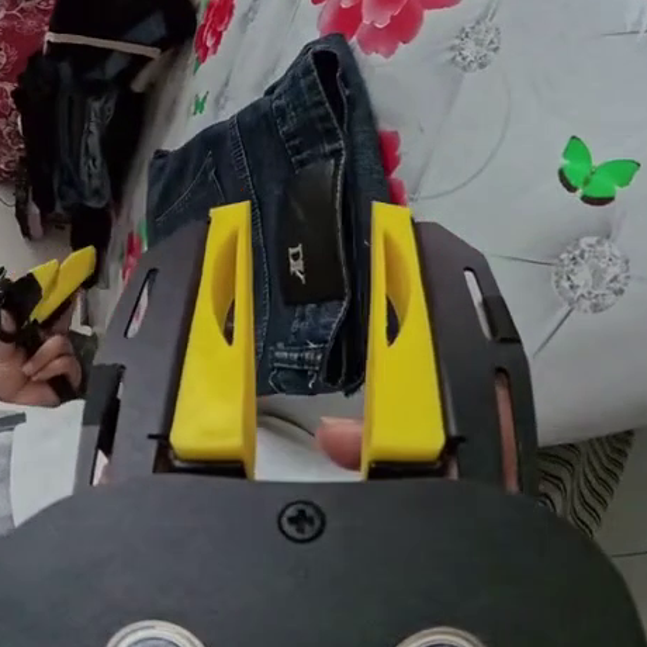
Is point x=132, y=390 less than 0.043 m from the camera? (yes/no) no
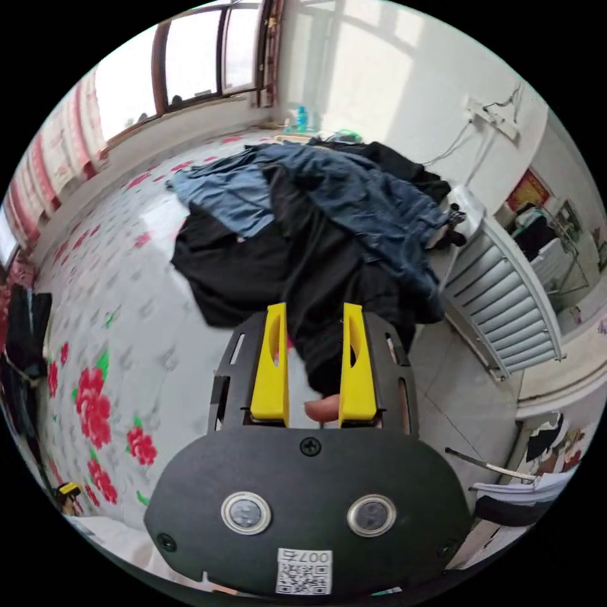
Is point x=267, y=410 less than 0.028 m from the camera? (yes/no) no
